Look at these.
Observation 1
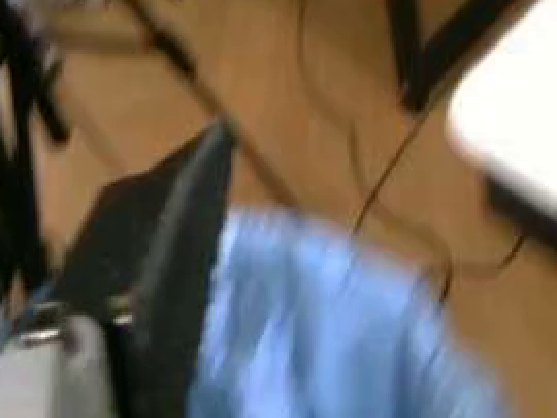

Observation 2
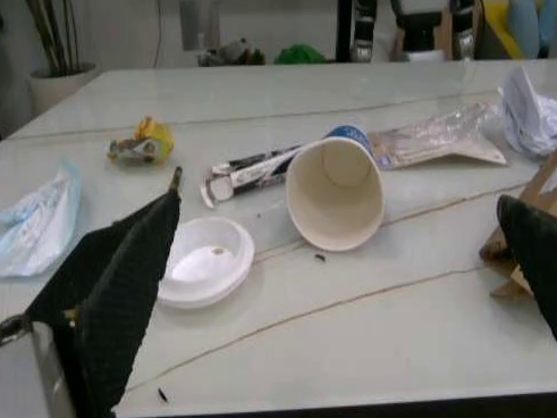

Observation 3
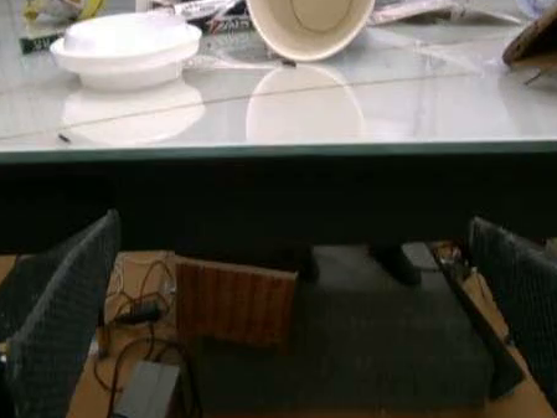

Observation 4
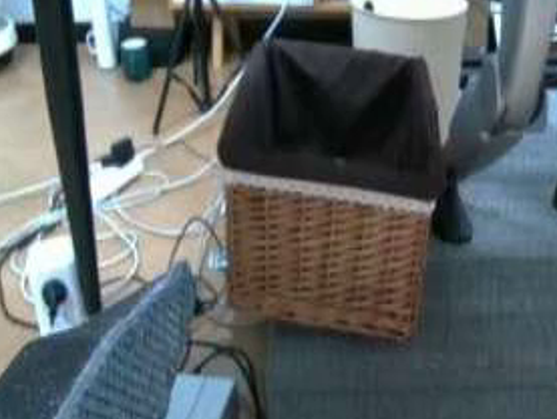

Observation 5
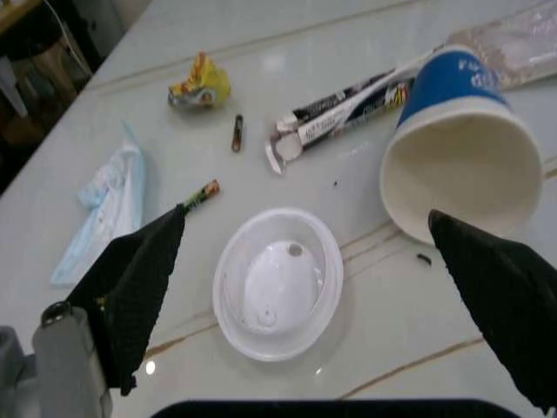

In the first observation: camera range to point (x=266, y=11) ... 1.93 m.
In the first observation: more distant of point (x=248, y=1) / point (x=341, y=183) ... Point (x=248, y=1).
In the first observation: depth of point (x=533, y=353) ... 1.11 m.
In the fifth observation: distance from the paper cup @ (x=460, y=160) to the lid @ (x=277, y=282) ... 0.14 m.
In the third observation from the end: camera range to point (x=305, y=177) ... 0.18 m.
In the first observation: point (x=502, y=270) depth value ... 1.22 m.
